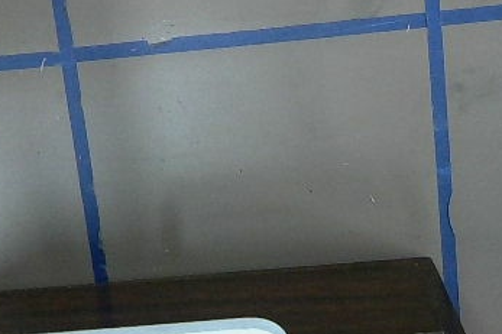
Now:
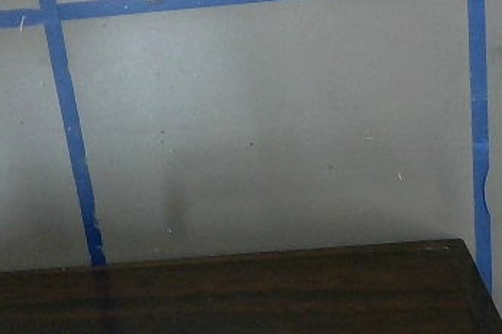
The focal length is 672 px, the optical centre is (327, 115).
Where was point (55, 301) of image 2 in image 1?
[62, 309]
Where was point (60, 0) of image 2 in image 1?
[76, 44]
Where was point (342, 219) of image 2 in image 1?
[322, 239]
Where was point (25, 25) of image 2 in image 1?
[45, 66]
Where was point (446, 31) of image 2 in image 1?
[410, 69]
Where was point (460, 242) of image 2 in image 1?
[429, 260]
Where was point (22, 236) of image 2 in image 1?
[33, 256]
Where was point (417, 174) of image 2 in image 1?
[388, 197]
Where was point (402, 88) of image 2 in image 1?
[374, 120]
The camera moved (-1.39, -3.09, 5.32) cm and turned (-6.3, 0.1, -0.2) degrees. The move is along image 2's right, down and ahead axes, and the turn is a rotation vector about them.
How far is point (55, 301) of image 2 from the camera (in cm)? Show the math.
In image 1: (62, 309)
Lens distortion: small
Without the rotation = (62, 309) rotated by (6.3, -0.1, 0.2) degrees = (67, 230)
Disparity in y = 230 - 301 = -71 px
Pixels from centre = 230 - 115 = 115 px
Depth = (focal length * move down - pixels from centre * move ahead) / disparity = (672 * (-3.09) - 115 * 5.32) / (-71) = (-2076.48 - 611.8) / (-71) = -2688.28 / (-71) = 37.9 cm
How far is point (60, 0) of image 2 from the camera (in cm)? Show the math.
In image 1: (76, 44)
Lens distortion: small
Without the rotation = (76, 44) rotated by (6.3, -0.1, 0.2) degrees = (71, -33)
Disparity in y = -33 - 0 = -33 px
Pixels from centre = -33 - 115 = -148 px
Depth = (focal length * move down - pixels from centre * move ahead) / disparity = (672 * (-3.09) - (-148) * 5.32) / (-33) = (-2076.48 - (-787.36)) / (-33) = -1289.12 / (-33) = 39.1 cm
